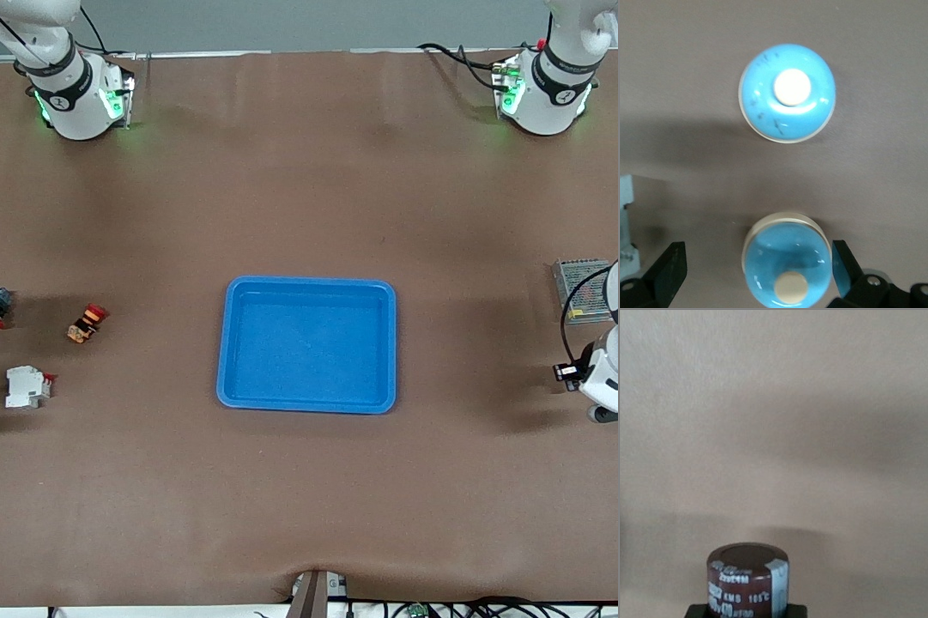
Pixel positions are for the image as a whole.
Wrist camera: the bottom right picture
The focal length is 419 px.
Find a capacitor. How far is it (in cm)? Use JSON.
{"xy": [745, 614], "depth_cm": 14.2}
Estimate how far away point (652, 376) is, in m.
0.185
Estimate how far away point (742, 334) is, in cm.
17.9
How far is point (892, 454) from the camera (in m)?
0.187
